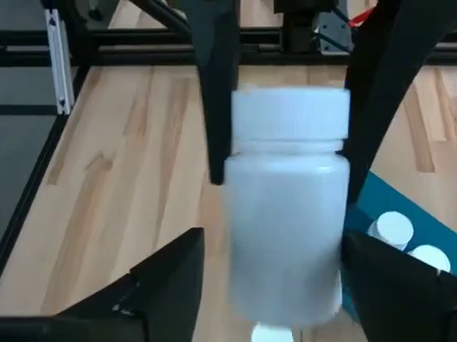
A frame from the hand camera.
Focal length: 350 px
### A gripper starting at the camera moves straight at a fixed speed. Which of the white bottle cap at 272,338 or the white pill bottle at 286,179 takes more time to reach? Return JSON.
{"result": "the white bottle cap"}

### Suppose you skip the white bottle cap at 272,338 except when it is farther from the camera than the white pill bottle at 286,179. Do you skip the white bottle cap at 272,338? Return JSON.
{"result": "no"}

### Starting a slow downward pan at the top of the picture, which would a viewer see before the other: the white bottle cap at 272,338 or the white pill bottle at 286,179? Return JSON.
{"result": "the white pill bottle"}

